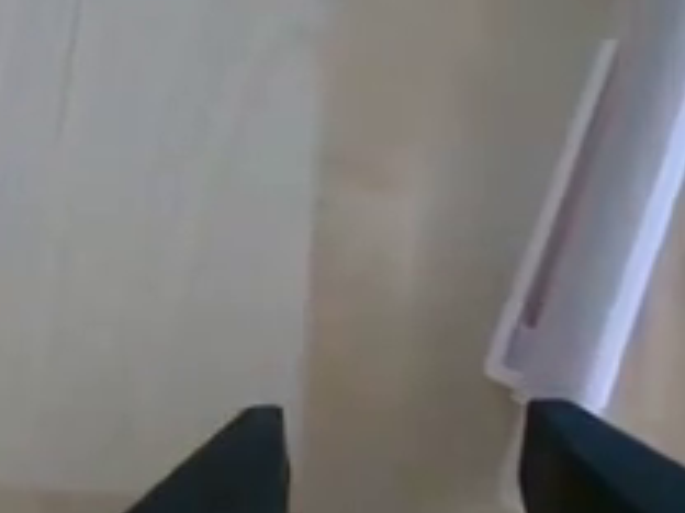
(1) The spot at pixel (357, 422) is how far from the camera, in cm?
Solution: It's 11.9cm away.
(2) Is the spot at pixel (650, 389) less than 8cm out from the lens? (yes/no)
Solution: no
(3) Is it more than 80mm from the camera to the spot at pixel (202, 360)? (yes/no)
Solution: yes
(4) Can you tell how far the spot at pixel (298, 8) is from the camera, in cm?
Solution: Roughly 12.4cm from the viewpoint.
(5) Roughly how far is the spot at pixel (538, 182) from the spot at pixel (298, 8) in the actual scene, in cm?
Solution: Straight line: 3.4cm.
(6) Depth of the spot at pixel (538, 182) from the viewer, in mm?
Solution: Roughly 118mm from the viewpoint.
